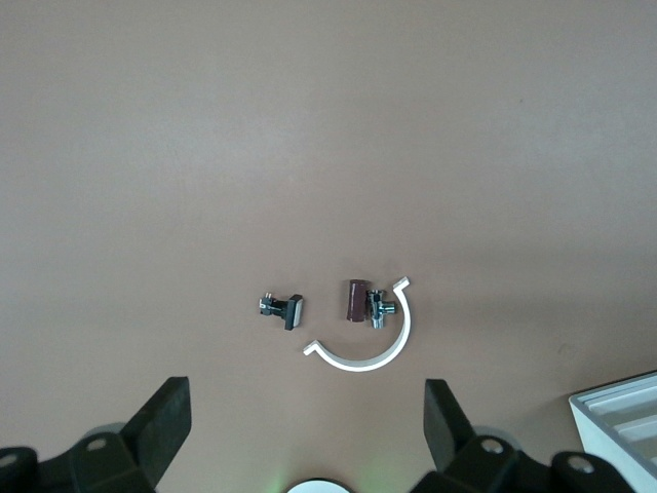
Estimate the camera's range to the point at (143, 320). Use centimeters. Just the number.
65.8

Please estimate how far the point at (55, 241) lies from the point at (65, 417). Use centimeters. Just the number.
31.3

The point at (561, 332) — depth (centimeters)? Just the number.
61.9

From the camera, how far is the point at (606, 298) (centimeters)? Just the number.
60.7

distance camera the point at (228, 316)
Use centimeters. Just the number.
64.8

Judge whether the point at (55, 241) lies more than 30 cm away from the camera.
Yep

